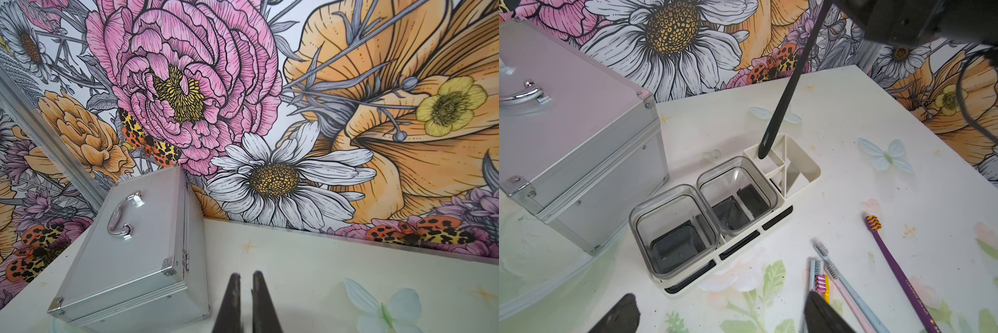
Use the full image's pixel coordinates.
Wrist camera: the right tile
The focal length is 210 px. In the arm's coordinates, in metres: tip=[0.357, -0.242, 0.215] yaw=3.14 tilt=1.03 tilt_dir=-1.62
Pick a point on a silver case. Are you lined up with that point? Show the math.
Silver case: at (540, 132)
Where the gripper would land if it went straight down: (709, 321)
Offset right in the picture ≈ -0.165 m
Offset up in the picture ≈ 0.137 m
Picture right, in the arm's axes = (cos(yaw), sin(yaw)) = (cos(3.14), sin(3.14)) = (-1.000, 0.002)
Picture up, in the arm's axes = (-sin(yaw), cos(yaw)) = (-0.002, -1.000)
Move = offset right · picture right + offset up · picture up = -0.165 · (-1.000, 0.002) + 0.137 · (-0.002, -1.000) = (0.165, -0.137) m
Goal = tip + move = (0.357, -0.242) + (0.165, -0.137) = (0.522, -0.379) m
Length of the move = √(0.165² + (-0.137)²) = 0.214 m
Lined up (within 0.02 m)? 0.214 ≥ 0.02, so no
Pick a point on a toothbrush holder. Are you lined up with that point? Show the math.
Toothbrush holder: at (811, 172)
Where the gripper would land if it went straight down: (709, 321)
Offset right in the picture ≈ 0.122 m
Offset up in the picture ≈ 0.150 m
Picture right, in the arm's axes = (cos(yaw), sin(yaw)) = (cos(3.14), sin(3.14)) = (-1.000, 0.002)
Picture up, in the arm's axes = (-sin(yaw), cos(yaw)) = (-0.002, -1.000)
Move = offset right · picture right + offset up · picture up = 0.122 · (-1.000, 0.002) + 0.150 · (-0.002, -1.000) = (-0.122, -0.150) m
Goal = tip + move = (0.357, -0.242) + (-0.122, -0.150) = (0.235, -0.392) m
Length of the move = √((-0.122)² + (-0.150)²) = 0.193 m
Lined up (within 0.02 m)? 0.193 ≥ 0.02, so no
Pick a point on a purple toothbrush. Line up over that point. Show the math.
Purple toothbrush: at (906, 281)
Where the gripper would land if it went straight down: (709, 321)
Offset right in the picture ≈ 0.285 m
Offset up in the picture ≈ 0.046 m
Picture right, in the arm's axes = (cos(yaw), sin(yaw)) = (cos(3.14), sin(3.14)) = (-1.000, 0.002)
Picture up, in the arm's axes = (-sin(yaw), cos(yaw)) = (-0.002, -1.000)
Move = offset right · picture right + offset up · picture up = 0.285 · (-1.000, 0.002) + 0.046 · (-0.002, -1.000) = (-0.285, -0.045) m
Goal = tip + move = (0.357, -0.242) + (-0.285, -0.045) = (0.072, -0.287) m
Length of the move = √((-0.285)² + (-0.045)²) = 0.289 m
Lined up to begin with (within 0.02 m)? 0.289 ≥ 0.02, so no
